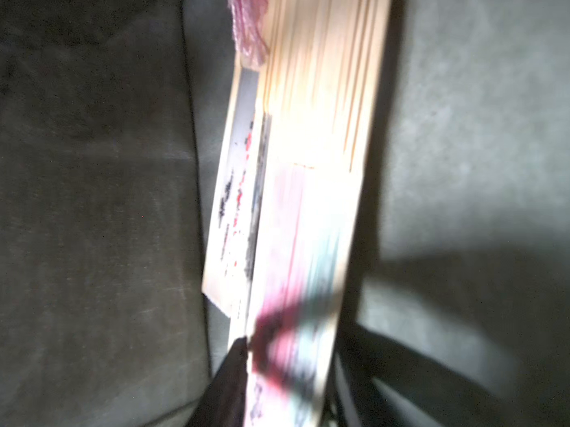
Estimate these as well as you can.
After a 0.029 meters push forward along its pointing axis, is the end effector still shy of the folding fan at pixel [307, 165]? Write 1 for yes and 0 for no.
0
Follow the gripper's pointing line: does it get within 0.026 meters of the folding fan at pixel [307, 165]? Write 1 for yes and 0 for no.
0
